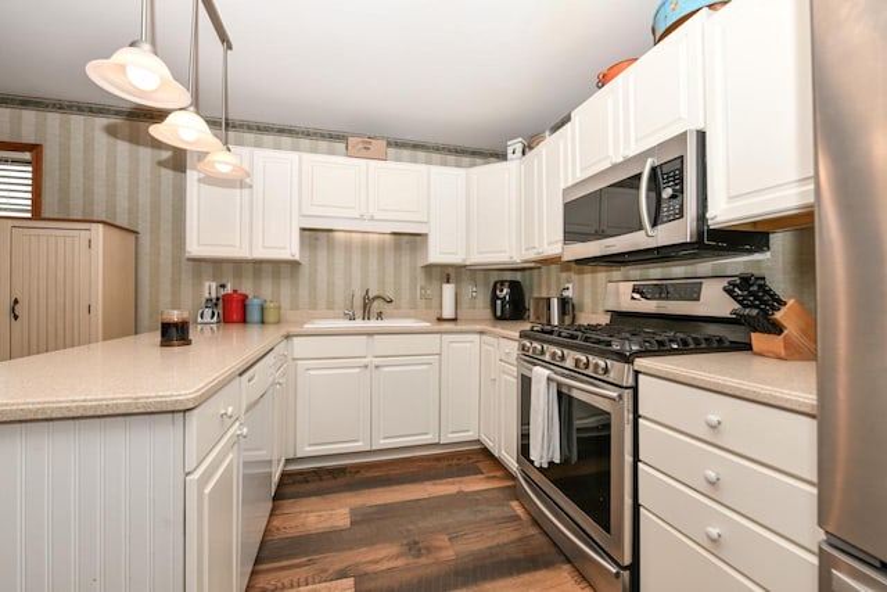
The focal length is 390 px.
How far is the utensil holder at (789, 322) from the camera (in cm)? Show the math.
Edges: (750, 333), (816, 333)
True span ~ 21.0 cm
Apparent span = 816 - 750 = 66 px
Distance from the camera = focal length * true span / apparent span = 390 * 21.0 / 66 = 124.1 cm
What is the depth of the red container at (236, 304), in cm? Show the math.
Edges: (234, 289), (234, 324)
True span ~ 25.2 cm
Apparent span = 324 - 289 = 35 px
Distance from the camera = focal length * true span / apparent span = 390 * 25.2 / 35 = 280.8 cm
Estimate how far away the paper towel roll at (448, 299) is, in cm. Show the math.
Edges: (448, 282), (448, 320)
True span ~ 30.9 cm
Apparent span = 320 - 282 = 38 px
Distance from the camera = focal length * true span / apparent span = 390 * 30.9 / 38 = 317.1 cm
